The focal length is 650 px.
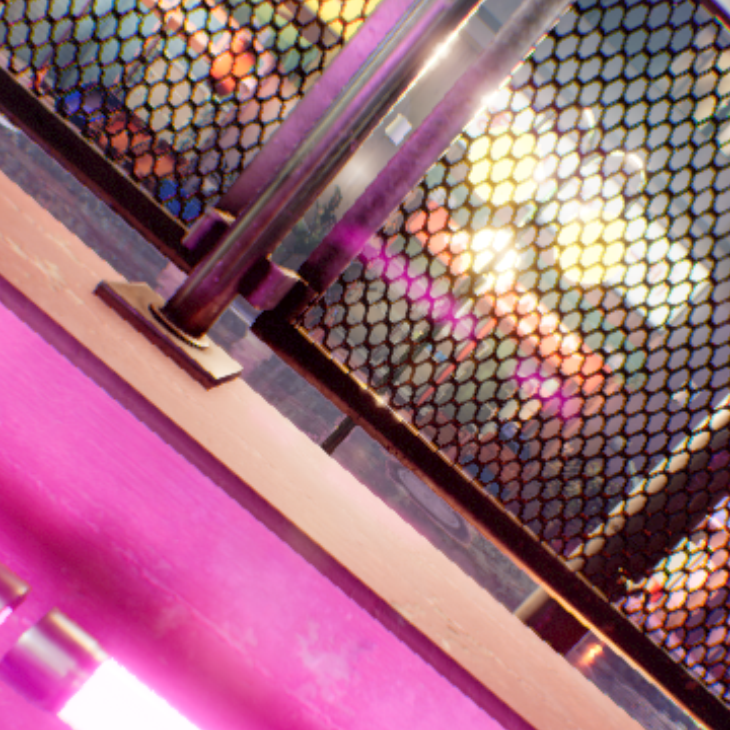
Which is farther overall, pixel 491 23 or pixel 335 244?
pixel 491 23

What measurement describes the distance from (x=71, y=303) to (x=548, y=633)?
1.65 meters

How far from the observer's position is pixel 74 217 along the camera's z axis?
6.95 m

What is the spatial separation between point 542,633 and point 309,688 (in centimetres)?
124

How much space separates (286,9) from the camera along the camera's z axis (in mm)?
11659

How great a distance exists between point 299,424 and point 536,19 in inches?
216

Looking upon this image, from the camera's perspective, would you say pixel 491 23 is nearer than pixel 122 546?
No

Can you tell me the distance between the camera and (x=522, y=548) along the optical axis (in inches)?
55.8

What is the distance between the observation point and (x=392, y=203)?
1378 mm

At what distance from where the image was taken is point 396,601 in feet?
3.23

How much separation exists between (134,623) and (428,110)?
11529 millimetres

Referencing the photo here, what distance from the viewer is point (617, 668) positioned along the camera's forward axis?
792cm

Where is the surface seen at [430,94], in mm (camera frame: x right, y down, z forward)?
(1146, -4559, 11369)

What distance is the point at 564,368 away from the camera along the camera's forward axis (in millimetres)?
11532

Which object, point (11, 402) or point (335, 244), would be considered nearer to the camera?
point (11, 402)

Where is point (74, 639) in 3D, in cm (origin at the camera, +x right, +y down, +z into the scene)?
(-35, 33, 77)

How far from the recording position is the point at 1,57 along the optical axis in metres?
11.3

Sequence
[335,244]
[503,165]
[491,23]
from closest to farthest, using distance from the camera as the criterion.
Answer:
[335,244]
[503,165]
[491,23]

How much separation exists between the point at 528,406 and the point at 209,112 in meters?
9.27

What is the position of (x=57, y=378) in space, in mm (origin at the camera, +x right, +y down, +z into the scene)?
(-432, 22, 935)

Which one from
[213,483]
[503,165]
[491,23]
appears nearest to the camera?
[213,483]

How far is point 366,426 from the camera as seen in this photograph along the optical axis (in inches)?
55.8

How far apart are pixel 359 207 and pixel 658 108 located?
11.4 meters
